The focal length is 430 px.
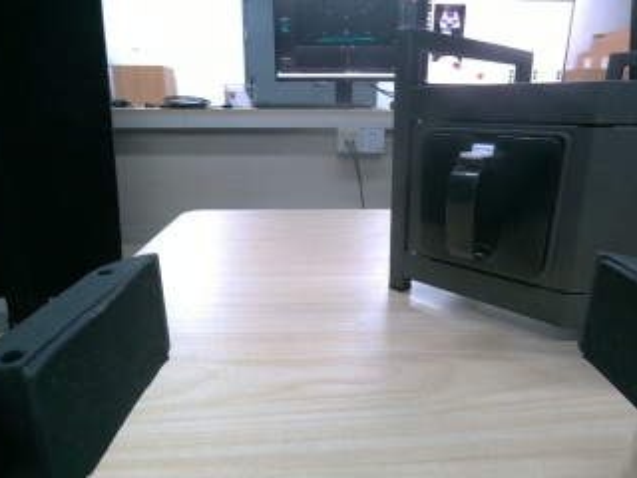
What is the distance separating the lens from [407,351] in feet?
0.569

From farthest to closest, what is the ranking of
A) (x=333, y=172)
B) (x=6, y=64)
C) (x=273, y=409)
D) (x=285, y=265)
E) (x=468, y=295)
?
(x=333, y=172) → (x=6, y=64) → (x=285, y=265) → (x=468, y=295) → (x=273, y=409)

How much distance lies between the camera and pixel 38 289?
4.145 ft

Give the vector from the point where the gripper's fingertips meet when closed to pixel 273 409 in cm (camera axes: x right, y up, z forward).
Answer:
(-2.7, -4.6, 2.5)

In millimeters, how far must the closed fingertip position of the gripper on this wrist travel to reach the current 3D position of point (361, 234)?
231

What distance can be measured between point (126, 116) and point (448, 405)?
159.6cm

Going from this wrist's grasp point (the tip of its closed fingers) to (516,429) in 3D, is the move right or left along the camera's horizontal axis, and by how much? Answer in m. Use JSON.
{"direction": "right", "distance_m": 0.048}

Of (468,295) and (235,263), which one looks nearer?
(468,295)

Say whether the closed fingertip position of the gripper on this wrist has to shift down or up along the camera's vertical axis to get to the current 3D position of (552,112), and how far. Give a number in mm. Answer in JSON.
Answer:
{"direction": "up", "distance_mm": 53}

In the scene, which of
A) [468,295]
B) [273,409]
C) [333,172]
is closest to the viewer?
[273,409]

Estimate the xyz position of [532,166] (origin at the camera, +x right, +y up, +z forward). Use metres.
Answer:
(0.078, 0.027, 0.156)

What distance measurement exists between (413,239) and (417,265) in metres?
0.014

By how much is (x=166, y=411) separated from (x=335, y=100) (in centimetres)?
195.3

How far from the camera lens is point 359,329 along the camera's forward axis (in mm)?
192

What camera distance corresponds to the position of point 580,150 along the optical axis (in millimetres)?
146

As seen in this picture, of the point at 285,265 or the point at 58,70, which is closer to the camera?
the point at 285,265

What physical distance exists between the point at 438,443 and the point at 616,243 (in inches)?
3.92

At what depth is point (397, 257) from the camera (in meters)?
0.224

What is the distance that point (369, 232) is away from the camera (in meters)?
0.351

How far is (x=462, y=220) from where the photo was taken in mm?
160

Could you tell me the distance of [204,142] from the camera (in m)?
1.560

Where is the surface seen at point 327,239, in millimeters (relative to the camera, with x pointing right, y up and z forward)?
(7, -1, 332)

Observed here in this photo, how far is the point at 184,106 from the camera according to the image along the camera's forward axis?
1.540 metres

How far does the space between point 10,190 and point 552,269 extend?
143.8 centimetres

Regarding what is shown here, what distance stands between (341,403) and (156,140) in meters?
1.573

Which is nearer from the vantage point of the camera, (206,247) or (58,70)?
(206,247)

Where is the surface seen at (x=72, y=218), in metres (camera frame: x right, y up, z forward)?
(-0.683, 0.058, 1.217)
